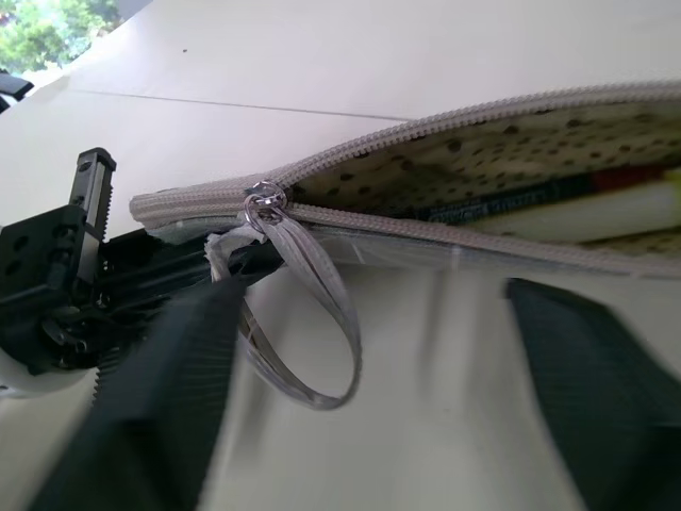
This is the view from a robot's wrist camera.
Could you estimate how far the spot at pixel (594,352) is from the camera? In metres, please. 0.068 m
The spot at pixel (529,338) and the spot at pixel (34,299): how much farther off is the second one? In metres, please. 0.044 m
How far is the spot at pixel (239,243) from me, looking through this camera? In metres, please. 0.141 m
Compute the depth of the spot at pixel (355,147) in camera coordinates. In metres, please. 0.115 m
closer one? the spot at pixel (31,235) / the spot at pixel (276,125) the spot at pixel (31,235)
